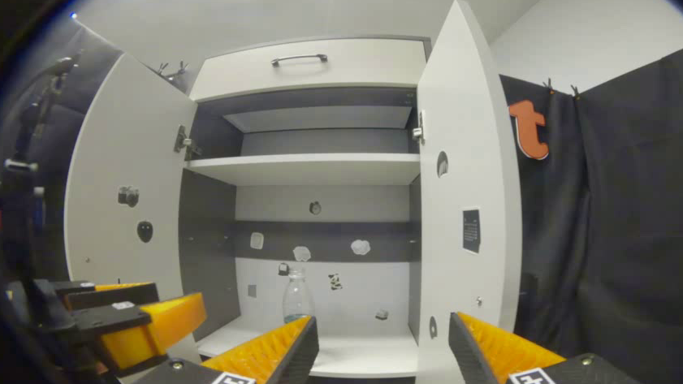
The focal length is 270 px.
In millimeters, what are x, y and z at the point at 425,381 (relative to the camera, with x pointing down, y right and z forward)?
(377, 132, 327)

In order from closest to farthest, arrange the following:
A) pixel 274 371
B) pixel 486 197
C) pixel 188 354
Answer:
pixel 274 371
pixel 486 197
pixel 188 354

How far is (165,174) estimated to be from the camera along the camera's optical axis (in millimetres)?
410

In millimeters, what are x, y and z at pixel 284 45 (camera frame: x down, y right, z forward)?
(-368, -138, 486)

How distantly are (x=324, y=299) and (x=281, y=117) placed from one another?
0.570m

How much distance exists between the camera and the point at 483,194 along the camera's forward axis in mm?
198

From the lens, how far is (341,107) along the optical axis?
56.4 centimetres

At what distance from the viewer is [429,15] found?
1.502 metres

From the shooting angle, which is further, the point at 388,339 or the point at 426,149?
the point at 388,339

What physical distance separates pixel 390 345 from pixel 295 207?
0.492 meters

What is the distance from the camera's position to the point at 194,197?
20.62 inches

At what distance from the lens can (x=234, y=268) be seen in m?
0.685

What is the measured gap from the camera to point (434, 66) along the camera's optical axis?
0.337 metres

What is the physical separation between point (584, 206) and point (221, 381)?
117.9cm

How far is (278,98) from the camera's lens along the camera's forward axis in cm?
50.8

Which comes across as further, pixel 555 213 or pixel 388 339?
pixel 555 213

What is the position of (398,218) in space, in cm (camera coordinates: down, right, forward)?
(8.4, 15.7, 70.5)

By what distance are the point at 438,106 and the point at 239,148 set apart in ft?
1.900

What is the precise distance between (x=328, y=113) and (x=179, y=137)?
0.344m

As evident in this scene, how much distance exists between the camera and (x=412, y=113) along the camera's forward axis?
1.867 feet

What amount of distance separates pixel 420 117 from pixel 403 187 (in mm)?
307

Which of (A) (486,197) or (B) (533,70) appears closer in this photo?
(A) (486,197)

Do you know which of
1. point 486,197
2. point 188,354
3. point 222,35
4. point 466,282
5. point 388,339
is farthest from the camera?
point 222,35
